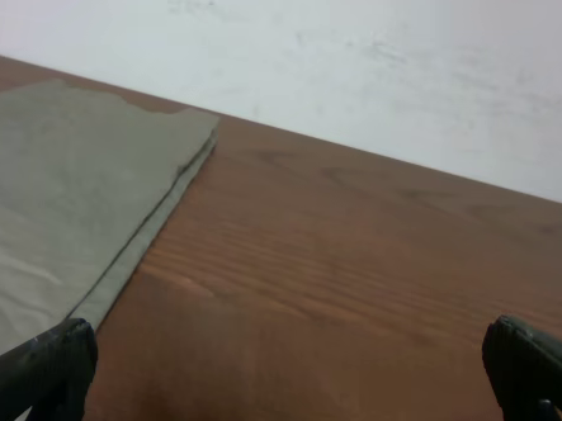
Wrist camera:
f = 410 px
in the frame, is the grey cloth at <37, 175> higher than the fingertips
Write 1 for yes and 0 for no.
1.

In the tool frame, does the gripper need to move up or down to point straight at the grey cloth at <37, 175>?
Go down.

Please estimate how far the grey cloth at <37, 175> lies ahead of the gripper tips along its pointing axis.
Still 10.3 in.

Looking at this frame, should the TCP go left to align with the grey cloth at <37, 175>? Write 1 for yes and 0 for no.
1

